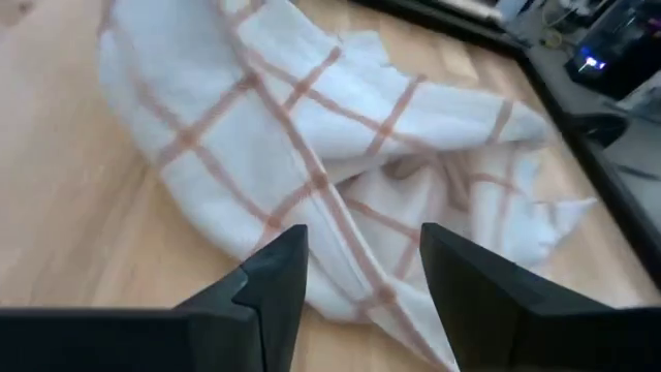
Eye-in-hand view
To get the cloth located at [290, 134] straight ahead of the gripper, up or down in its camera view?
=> Up
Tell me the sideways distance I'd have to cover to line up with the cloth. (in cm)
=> Left 3.2 centimeters
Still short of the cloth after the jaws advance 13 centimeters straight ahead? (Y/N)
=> N
